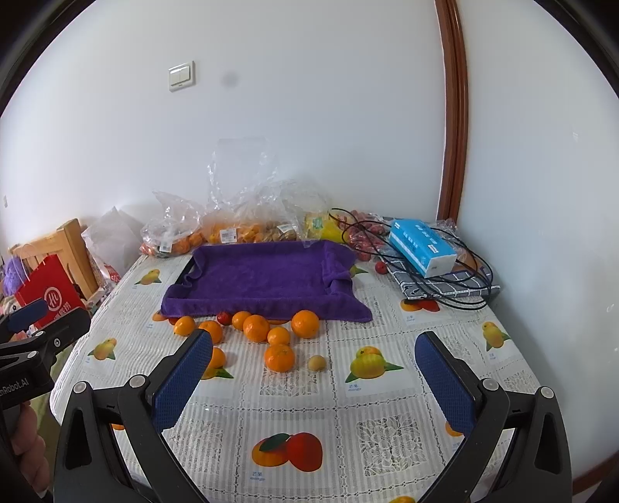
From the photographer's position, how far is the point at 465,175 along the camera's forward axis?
574mm

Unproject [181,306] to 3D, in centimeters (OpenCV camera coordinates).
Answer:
(-24.2, 7.9, 38.3)

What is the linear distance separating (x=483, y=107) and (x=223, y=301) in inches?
30.29

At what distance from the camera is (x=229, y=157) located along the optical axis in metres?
0.479

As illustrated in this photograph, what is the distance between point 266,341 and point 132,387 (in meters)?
0.309

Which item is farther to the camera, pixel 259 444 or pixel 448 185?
pixel 448 185

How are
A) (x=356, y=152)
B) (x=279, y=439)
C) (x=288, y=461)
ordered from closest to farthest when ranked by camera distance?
(x=288, y=461) < (x=279, y=439) < (x=356, y=152)

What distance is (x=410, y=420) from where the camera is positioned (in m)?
0.235

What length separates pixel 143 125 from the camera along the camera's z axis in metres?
0.519

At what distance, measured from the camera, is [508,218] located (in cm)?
41.4

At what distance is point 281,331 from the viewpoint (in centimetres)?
34.7

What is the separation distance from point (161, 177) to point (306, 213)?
20.02 inches

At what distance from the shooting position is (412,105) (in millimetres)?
533

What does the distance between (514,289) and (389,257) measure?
0.322 metres

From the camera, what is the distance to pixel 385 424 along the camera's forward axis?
9.27 inches

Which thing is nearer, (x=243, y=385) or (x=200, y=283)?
(x=243, y=385)

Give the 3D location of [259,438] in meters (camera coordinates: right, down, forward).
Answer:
(-0.066, 0.212, 0.226)

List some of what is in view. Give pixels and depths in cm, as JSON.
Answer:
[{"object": "table", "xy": [387, 426], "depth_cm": 23.3}, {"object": "purple towel-lined tray", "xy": [267, 279], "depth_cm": 49.4}, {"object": "tissue pack", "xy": [422, 248], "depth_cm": 45.5}]
